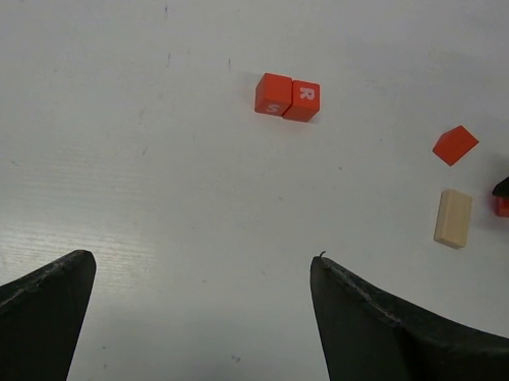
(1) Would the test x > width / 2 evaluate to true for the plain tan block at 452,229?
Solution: yes
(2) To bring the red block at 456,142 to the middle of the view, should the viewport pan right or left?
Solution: right
